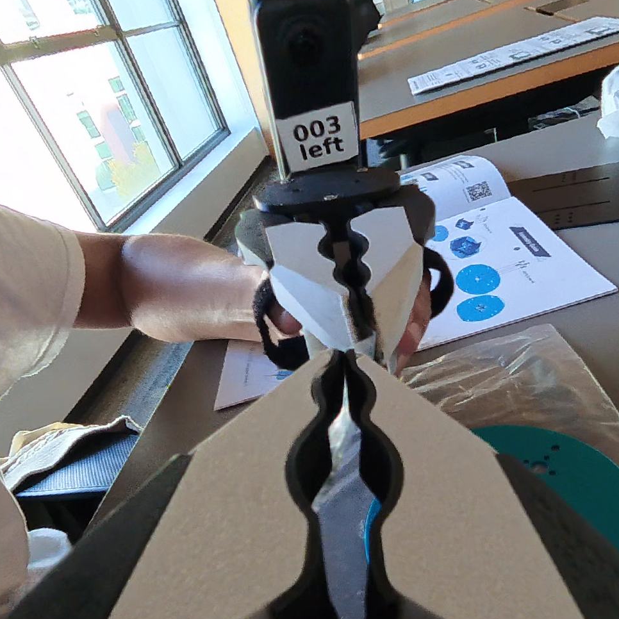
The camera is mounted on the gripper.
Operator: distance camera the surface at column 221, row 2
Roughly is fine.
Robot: About 461 cm
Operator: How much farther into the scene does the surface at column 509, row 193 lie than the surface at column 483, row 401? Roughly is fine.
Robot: About 25 cm
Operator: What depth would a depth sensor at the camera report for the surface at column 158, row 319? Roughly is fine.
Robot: About 48 cm
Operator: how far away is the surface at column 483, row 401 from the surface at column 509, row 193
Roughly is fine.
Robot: About 31 cm
